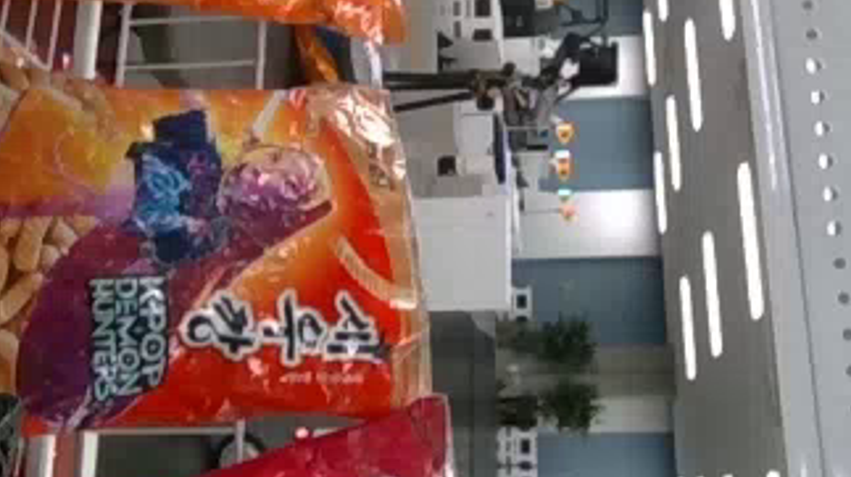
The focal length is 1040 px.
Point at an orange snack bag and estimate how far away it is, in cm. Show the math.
Location: (167, 256)
Edge pixels: (179, 422), (185, 93)
Size in the image = sqrt((185 - 179)^2 + (422 - 93)^2) = 329 px
Real size: about 14.2 cm
Depth = focal length * real size / size in the image = 1040 * 14.2 / 329 = 44.9 cm
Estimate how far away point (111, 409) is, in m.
0.412
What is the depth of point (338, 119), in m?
0.501
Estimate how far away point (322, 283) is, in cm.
45.8
